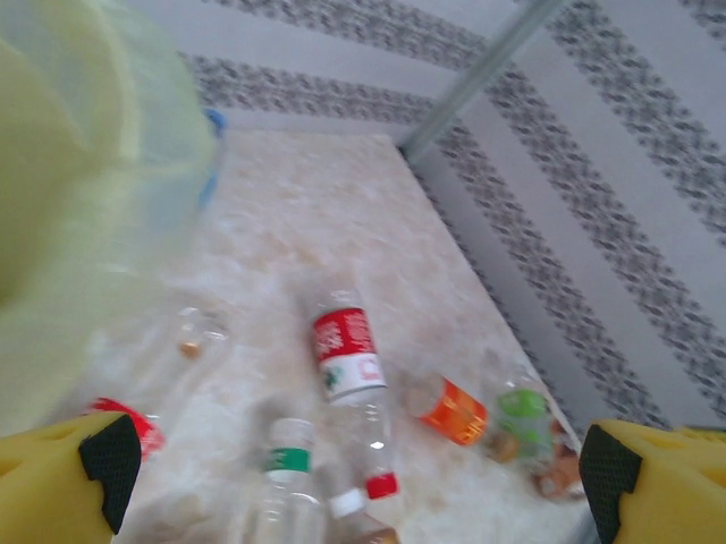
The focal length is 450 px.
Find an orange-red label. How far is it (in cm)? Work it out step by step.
Position in the image: (459, 416)
Opposite edges: (444, 434), (470, 395)
Size in the image = √((470 − 444)² + (434 − 395)²) = 47 px
True size ≈ 5.4 cm
Depth = focal length × true size / size in the image = 450 × 5.4 / 47 = 51.7 cm
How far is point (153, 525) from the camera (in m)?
0.342
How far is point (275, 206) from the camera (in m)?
0.594
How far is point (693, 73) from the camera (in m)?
0.596
